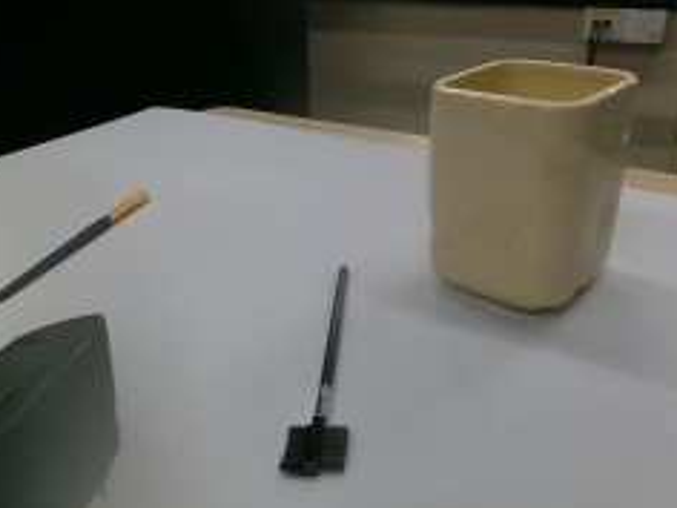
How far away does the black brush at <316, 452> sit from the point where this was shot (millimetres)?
245 mm

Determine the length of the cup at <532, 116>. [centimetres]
13.6 cm

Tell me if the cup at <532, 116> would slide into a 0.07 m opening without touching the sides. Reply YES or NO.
NO

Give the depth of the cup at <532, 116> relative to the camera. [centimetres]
27.1 cm

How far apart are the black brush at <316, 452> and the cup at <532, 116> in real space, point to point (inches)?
6.7 in

